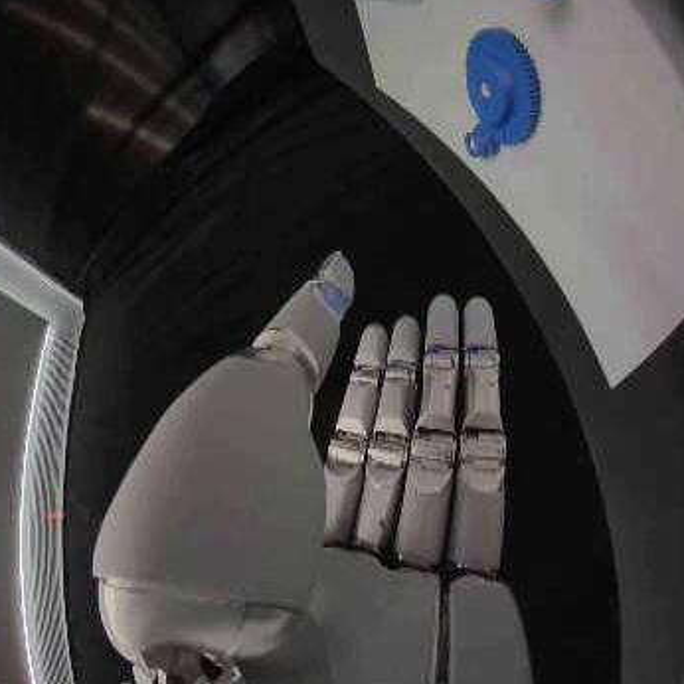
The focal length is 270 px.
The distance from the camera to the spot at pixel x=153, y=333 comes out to 94cm.
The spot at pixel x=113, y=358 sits 97cm from the camera.
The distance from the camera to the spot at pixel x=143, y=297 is 106cm.
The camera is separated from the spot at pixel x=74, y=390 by 100cm.
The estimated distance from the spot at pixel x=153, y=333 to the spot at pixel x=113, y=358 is 31cm.
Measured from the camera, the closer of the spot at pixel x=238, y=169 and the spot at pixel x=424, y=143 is the spot at pixel x=424, y=143.
